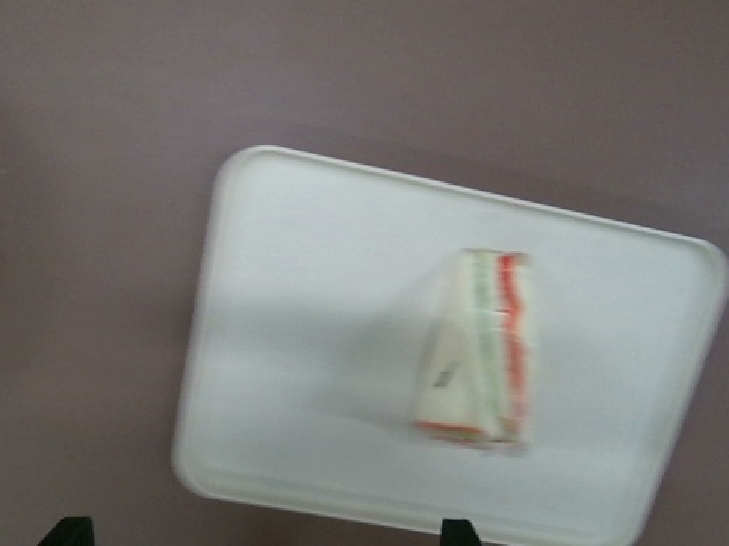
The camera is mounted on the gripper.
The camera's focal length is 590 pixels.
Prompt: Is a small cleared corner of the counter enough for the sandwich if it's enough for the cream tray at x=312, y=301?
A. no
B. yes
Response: B

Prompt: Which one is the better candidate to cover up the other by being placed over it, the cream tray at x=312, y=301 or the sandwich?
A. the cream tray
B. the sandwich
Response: A

